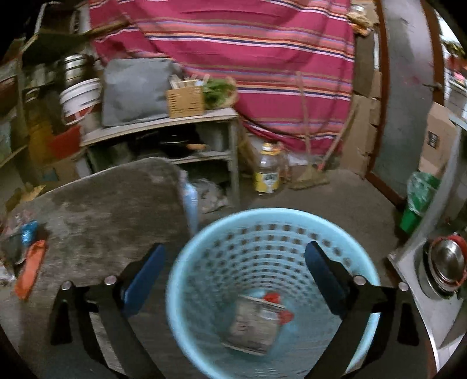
1. Say which is more distant from the camera: the light blue perforated basket at (252, 252) or the bottle at (266, 178).
bottle
2. Please give distance of the bottle at (266, 178) from the broom at (312, 178). I need it in millimetres. Digits only.
402
3. Report the depth value at the broom at (312, 178). I need it in millimetres. Digits only.
1202
